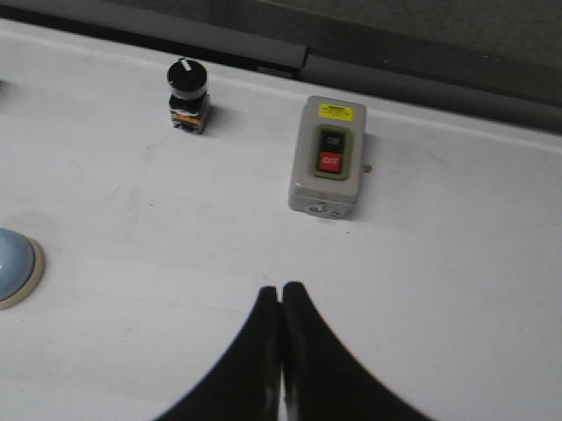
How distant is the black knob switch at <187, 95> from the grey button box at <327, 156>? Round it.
Approx. 5 inches
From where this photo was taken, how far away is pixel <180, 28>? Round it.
Approx. 18 inches
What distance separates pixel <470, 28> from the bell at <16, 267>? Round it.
Approx. 17 inches
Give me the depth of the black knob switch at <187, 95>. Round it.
Approx. 15 inches
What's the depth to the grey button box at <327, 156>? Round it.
Approx. 15 inches
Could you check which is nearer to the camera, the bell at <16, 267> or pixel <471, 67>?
The bell at <16, 267>
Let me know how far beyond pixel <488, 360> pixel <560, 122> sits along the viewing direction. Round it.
Approx. 4 inches
